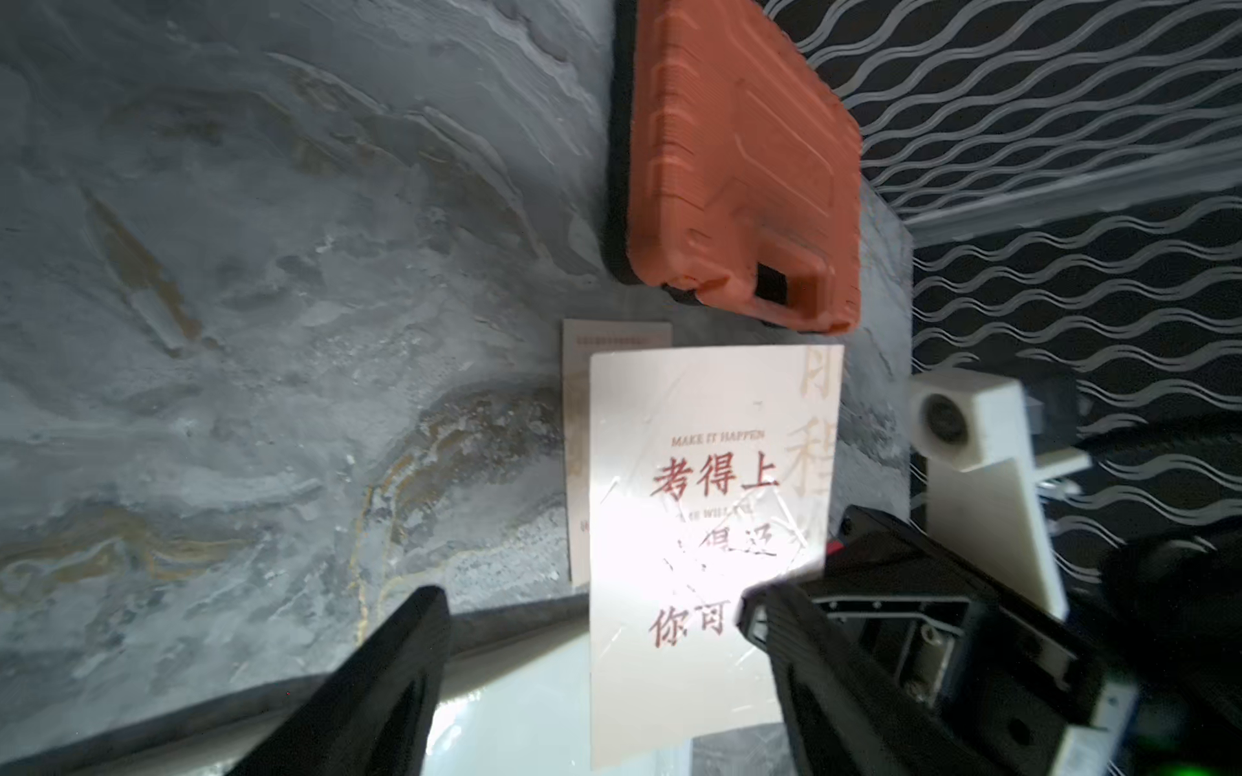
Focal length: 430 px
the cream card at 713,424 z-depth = 15.3 cm
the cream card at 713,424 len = 14.7 cm
